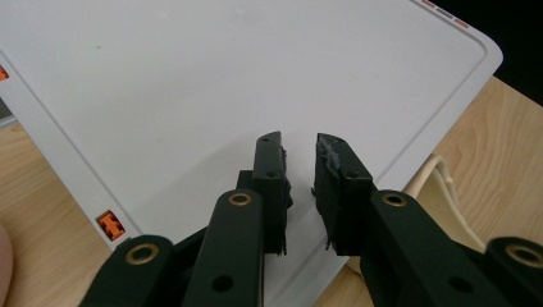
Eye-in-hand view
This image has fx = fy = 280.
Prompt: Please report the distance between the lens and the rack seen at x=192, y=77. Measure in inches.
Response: roughly 4.7 in

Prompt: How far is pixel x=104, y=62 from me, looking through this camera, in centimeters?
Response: roughly 11.4 cm

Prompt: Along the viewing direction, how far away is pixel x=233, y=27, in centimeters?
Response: roughly 15.5 cm

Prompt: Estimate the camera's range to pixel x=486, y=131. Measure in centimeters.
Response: roughly 39.0 cm

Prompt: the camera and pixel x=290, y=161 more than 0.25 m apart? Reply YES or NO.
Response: NO

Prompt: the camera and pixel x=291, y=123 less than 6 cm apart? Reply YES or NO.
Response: NO

